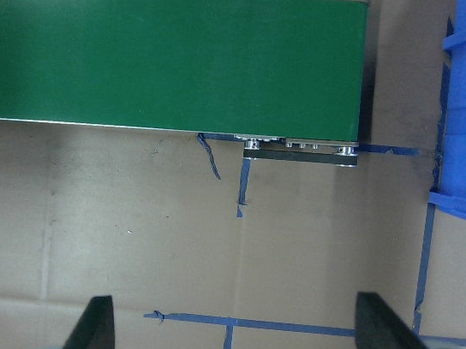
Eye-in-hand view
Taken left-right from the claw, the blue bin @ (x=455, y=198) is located 271mm right.
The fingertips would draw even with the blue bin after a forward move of 287mm.
